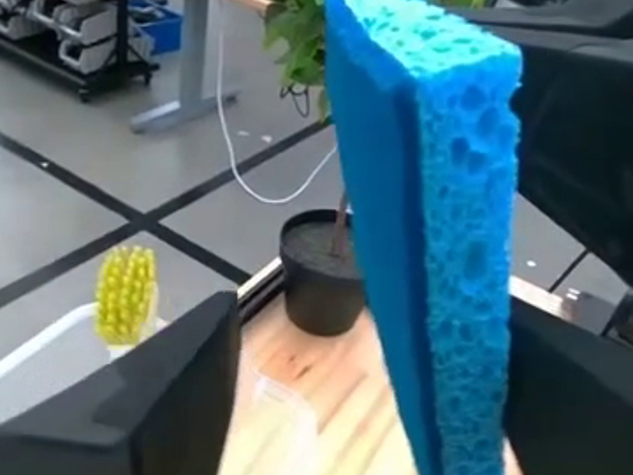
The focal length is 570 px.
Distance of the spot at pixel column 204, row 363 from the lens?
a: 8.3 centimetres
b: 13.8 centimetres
a

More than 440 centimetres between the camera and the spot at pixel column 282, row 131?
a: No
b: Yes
a

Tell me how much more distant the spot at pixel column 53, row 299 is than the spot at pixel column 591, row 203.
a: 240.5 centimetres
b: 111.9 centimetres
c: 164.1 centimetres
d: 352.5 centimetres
c

